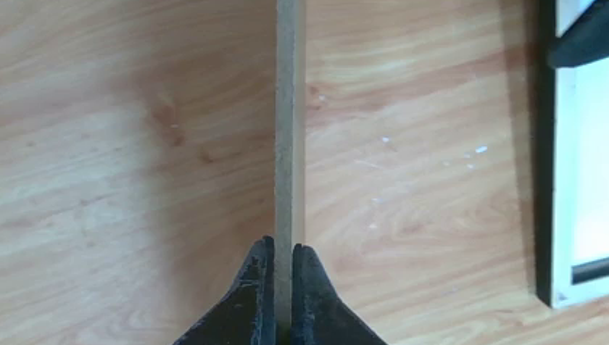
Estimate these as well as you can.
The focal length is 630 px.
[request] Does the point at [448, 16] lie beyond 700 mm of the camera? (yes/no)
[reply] No.
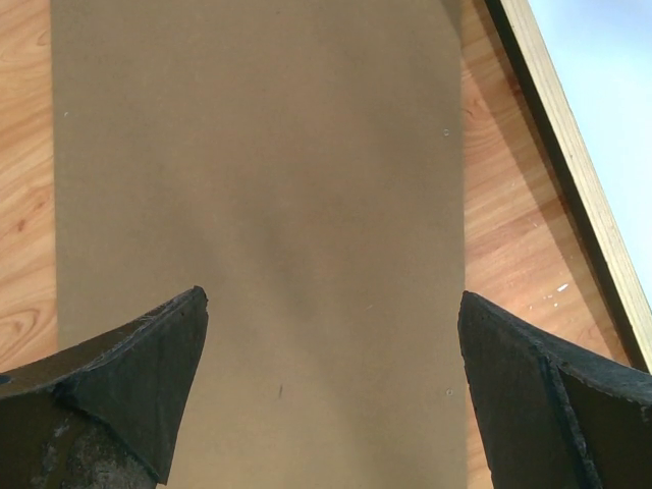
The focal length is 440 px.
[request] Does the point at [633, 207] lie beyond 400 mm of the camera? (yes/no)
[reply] No.
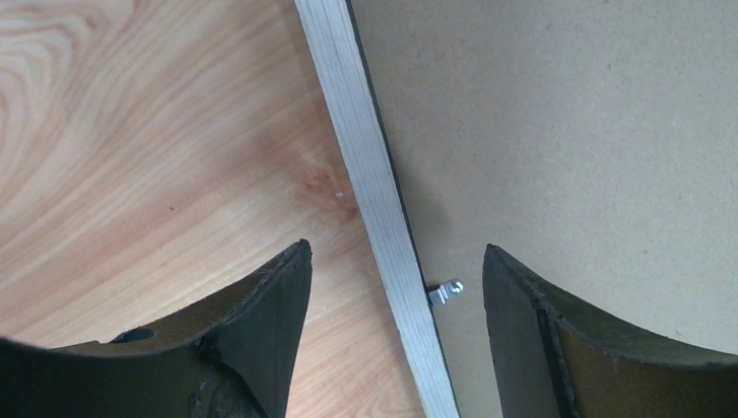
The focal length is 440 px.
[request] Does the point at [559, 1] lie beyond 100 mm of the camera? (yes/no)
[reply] Yes.
